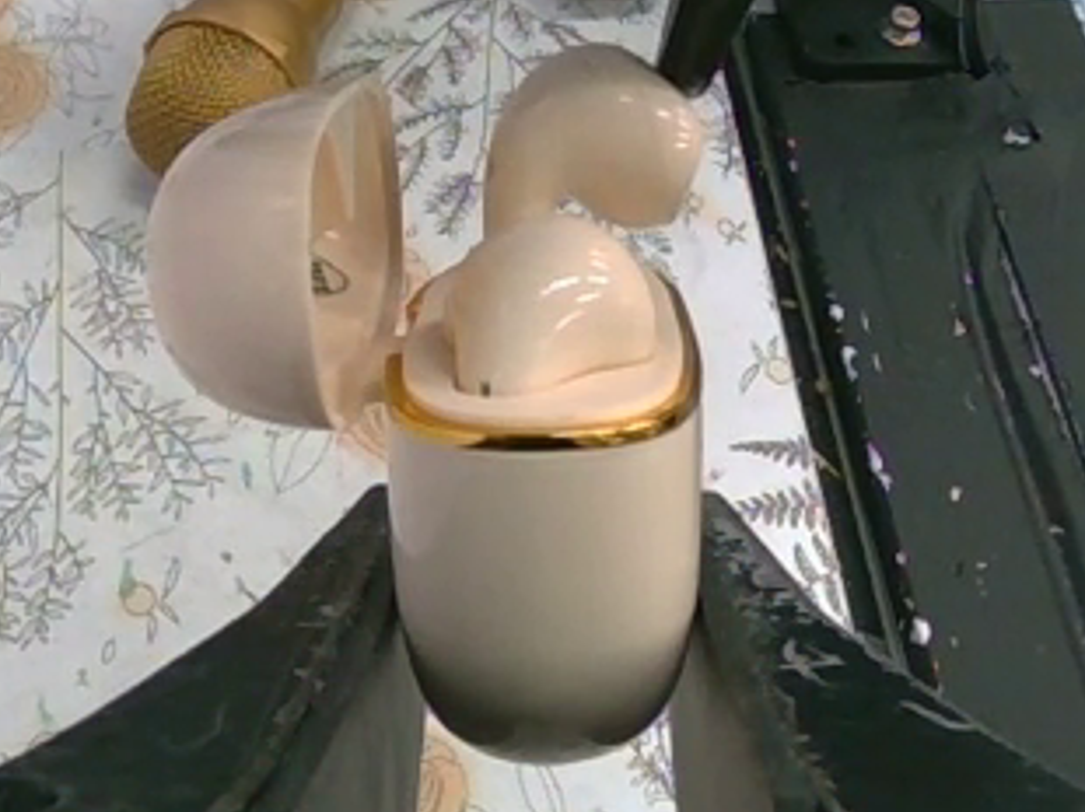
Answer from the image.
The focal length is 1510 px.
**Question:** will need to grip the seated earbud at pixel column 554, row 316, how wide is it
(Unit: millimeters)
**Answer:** 15 millimeters

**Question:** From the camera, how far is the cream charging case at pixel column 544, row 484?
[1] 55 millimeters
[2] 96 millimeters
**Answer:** 2

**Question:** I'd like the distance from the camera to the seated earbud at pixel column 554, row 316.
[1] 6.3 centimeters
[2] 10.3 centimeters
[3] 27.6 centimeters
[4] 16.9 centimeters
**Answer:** 2

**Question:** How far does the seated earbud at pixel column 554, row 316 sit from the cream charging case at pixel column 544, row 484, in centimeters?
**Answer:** 1.3 centimeters

